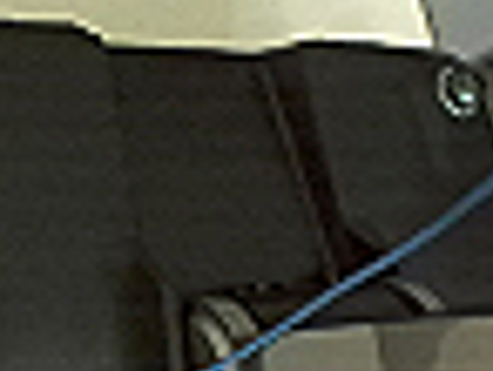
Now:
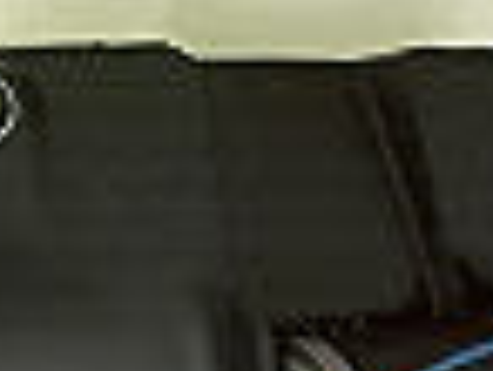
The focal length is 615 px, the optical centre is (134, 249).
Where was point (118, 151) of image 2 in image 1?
[27, 122]
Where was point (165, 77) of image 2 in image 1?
[72, 56]
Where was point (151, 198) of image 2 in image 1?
[61, 168]
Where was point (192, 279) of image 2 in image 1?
[101, 245]
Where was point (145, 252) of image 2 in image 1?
[54, 219]
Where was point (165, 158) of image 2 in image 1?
[74, 130]
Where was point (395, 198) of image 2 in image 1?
[293, 177]
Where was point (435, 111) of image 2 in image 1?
[326, 96]
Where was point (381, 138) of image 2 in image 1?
[280, 122]
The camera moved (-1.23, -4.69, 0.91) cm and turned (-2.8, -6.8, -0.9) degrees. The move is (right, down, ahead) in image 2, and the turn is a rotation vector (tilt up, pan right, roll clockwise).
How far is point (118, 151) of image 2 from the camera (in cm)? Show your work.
Match in image 1: (27, 122)
Lens distortion: small
With the camera's turn undone = (27, 122) rotated by (2.8, 6.8, 0.9) degrees = (102, 91)
Disparity in y = 91 - 151 = -60 px
Pixels from centre = 91 - 249 = -158 px
Depth = (focal length × move down - pixels from centre × move ahead) / disparity = (615 × (-4.69) - (-158) × 0.91) / (-60) = (-2884.35 - (-143.78)) / (-60) = -2740.57 / (-60) = 45.7 cm
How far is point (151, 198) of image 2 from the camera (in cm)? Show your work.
Match in image 1: (61, 168)
Lens distortion: small
With the camera's turn undone = (61, 168) rotated by (2.8, 6.8, 0.9) degrees = (136, 137)
Disparity in y = 137 - 198 = -61 px
Pixels from centre = 137 - 249 = -112 px
Depth = (focal length × move down - pixels from centre × move ahead) / disparity = (615 × (-4.69) - (-112) × 0.91) / (-61) = (-2884.35 - (-101.92)) / (-61) = -2782.43 / (-61) = 45.6 cm
